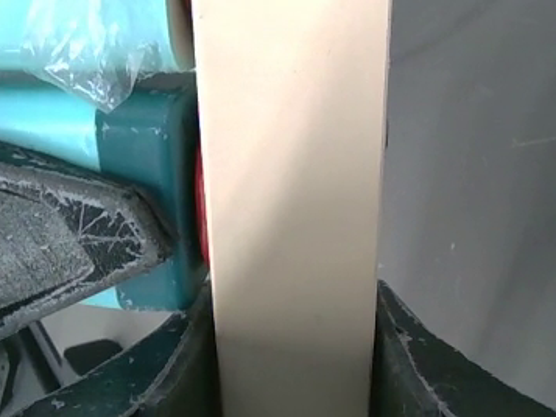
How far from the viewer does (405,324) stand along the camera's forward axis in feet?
0.374

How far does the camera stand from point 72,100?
10.3 centimetres

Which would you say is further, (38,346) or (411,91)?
(38,346)

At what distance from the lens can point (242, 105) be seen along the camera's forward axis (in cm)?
9.6

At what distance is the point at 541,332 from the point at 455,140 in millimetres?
74

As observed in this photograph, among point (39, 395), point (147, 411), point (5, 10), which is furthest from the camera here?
point (39, 395)

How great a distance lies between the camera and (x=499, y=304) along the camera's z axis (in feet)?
0.678

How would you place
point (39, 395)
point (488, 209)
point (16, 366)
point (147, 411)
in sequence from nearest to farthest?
1. point (147, 411)
2. point (488, 209)
3. point (39, 395)
4. point (16, 366)

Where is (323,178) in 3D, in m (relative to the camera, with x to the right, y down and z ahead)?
(0.007, -0.005, 0.099)

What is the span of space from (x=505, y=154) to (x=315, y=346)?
12.8 centimetres

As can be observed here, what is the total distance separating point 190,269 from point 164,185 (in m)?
0.018

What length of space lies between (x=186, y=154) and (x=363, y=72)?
34mm

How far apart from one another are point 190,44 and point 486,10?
15.0 cm

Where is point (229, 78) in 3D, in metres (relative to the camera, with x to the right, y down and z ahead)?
(-0.007, -0.020, 0.095)

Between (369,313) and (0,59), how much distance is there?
73 millimetres

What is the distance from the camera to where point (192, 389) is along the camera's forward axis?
0.321 ft

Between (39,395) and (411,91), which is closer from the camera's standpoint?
(411,91)

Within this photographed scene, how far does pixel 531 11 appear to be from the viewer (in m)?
0.200

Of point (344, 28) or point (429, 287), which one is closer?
point (344, 28)

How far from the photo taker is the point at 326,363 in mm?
110

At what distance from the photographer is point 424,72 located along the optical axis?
0.758ft

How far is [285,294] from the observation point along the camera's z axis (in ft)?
0.349

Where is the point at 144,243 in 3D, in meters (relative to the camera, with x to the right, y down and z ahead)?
(-0.021, 0.006, 0.098)
